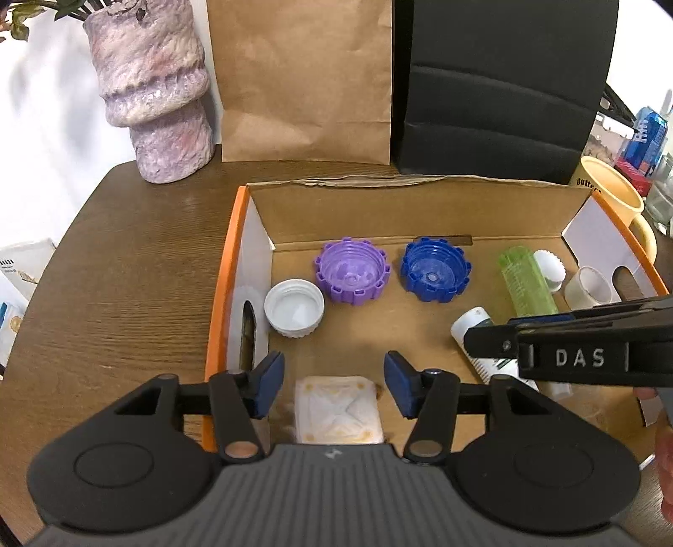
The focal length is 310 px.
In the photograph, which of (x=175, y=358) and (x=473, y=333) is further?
(x=175, y=358)

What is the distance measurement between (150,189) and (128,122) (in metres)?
0.10

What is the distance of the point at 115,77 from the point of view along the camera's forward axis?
210 mm

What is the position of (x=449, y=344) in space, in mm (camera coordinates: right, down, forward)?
(82, 45, 210)

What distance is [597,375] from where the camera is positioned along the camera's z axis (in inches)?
2.92

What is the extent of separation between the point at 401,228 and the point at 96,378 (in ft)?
0.93

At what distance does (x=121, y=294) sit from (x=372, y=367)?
22.8 centimetres

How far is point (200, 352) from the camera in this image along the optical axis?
0.21 meters

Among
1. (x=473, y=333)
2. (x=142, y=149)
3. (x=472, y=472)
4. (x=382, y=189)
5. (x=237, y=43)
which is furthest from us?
(x=142, y=149)

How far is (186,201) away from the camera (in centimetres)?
31.7

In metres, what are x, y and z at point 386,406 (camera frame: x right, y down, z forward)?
(0.033, 0.079, 0.186)

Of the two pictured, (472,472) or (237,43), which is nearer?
(472,472)

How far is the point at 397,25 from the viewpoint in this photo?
9.40 inches

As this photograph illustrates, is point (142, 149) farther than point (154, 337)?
Yes

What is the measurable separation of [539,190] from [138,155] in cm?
44.6

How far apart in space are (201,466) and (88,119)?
0.56 meters

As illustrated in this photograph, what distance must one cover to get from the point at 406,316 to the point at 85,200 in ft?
2.09

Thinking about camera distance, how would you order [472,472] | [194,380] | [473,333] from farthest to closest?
[194,380] → [473,333] → [472,472]

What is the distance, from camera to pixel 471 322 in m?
0.19

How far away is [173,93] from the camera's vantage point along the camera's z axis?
256 millimetres

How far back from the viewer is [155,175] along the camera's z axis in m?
0.33

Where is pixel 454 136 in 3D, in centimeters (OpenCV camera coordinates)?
(13.2, -15.9, 30.3)

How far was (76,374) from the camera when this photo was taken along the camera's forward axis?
7.48 inches
